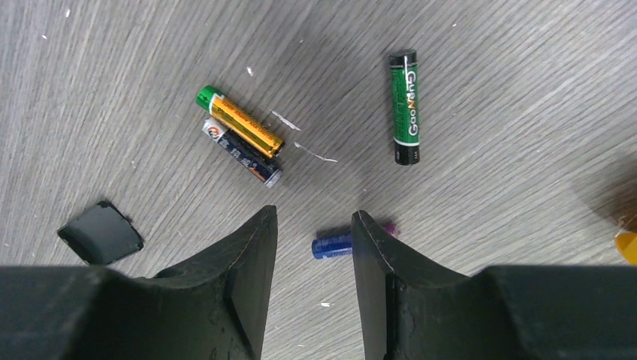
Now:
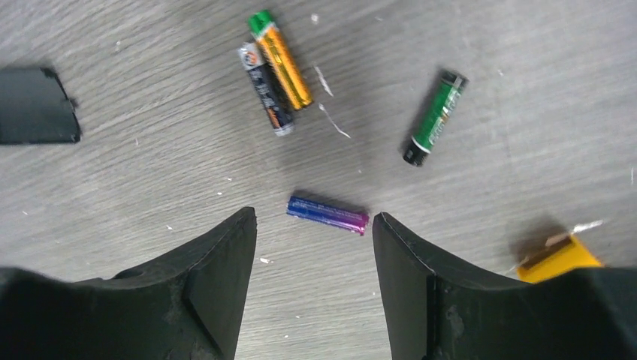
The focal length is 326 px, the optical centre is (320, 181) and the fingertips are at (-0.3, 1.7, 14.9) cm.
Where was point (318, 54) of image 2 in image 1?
[268, 99]
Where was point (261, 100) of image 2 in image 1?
[241, 163]
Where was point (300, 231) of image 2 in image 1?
[342, 267]
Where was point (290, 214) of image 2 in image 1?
[320, 255]
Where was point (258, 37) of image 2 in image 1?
[209, 111]
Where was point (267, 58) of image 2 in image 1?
[226, 125]
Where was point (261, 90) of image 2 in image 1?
[234, 154]
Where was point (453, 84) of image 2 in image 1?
[403, 65]
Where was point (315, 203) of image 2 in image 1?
[336, 237]
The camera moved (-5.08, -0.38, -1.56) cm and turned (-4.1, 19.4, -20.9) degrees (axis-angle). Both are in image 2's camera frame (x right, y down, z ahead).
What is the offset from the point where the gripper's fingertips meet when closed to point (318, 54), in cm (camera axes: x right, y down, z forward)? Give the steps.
In image 1: (268, 99)
Lens distortion: small
With the camera's turn undone = (268, 99) rotated by (4.1, -19.4, 20.9) degrees = (187, 27)
Shift in x = 187 − 318 = -131 px
Pixels from centre = 187 − 320 = -133 px
Depth = (focal length × move right − pixels from centre × move ahead) / shift = (326 × (-5.08) − (-133) × (-1.56)) / (-131) = (-1656.08 − 207.48) / (-131) = -1863.56 / (-131) = 14.2 cm
Right of the camera = (x − centre x) × depth / focal length = (318 − 320) × 14.2 / 326 = -0.1 cm
Down from the camera = (y − centre y) × depth / focal length = (54 − 181) × 14.2 / 326 = -5.5 cm
From the fingertips = (right, down, depth) − fingertips = (-0.1, -5.5, 14.2) − (-0.3, 1.7, 14.9) = (0.2, -7.2, -0.7) cm
Between the fingers? no
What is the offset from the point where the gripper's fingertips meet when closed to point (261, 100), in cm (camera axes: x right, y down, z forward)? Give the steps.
In image 1: (241, 163)
Lens distortion: small
With the camera's turn undone = (241, 163) rotated by (4.1, -19.4, 20.9) degrees = (128, 81)
Shift in x = 128 − 261 = -133 px
Pixels from centre = 128 − 320 = -192 px
Depth = (focal length × move right − pixels from centre × move ahead) / shift = (326 × (-5.08) − (-192) × (-1.56)) / (-133) = (-1656.08 − 299.52) / (-133) = -1955.6 / (-133) = 14.7 cm
Right of the camera = (x − centre x) × depth / focal length = (261 − 320) × 14.7 / 326 = -2.7 cm
Down from the camera = (y − centre y) × depth / focal length = (100 − 181) × 14.7 / 326 = -3.7 cm
From the fingertips = (right, down, depth) − fingertips = (-2.7, -3.7, 14.7) − (-0.3, 1.7, 14.9) = (-2.4, -5.4, -0.2) cm
Between the fingers? no
